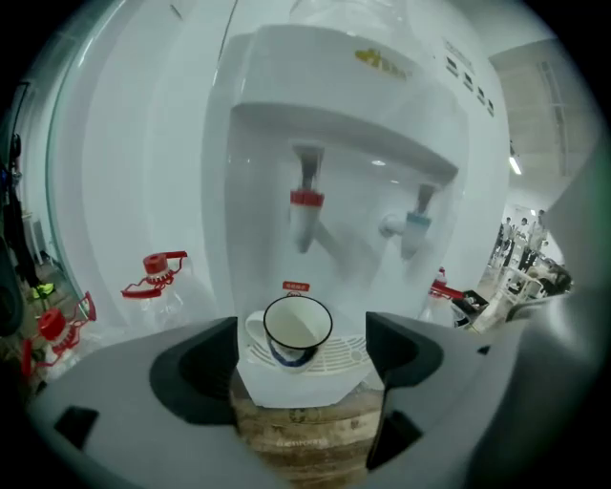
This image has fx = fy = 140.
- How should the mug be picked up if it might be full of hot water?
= By the handle, keeping it upright.
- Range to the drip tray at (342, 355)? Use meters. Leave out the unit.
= 0.207
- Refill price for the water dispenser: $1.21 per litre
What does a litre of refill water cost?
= A litre of refill water costs $1.21.
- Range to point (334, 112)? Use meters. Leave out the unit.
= 0.079
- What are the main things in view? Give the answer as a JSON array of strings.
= ["water dispenser", "red tap", "blue tap", "mug", "drip tray", "plastic bottles with red caps", "gripper jaws"]
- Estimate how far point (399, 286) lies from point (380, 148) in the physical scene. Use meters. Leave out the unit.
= 0.179
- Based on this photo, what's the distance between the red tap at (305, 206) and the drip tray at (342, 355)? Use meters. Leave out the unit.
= 0.253
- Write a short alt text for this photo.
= A gripper reaches towards a white mug with a dark rim standing on the drip tray of a white water dispenser.
